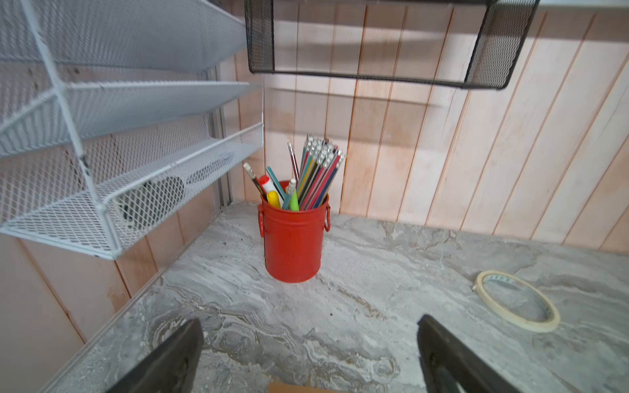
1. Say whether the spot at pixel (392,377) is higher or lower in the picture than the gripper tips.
Lower.
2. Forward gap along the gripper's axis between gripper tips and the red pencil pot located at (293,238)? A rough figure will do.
17 centimeters.
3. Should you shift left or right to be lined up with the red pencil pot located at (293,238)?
Left.
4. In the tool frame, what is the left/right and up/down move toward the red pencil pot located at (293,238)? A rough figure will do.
Left by 2 centimeters; down by 8 centimeters.
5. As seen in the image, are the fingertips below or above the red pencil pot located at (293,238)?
Below.
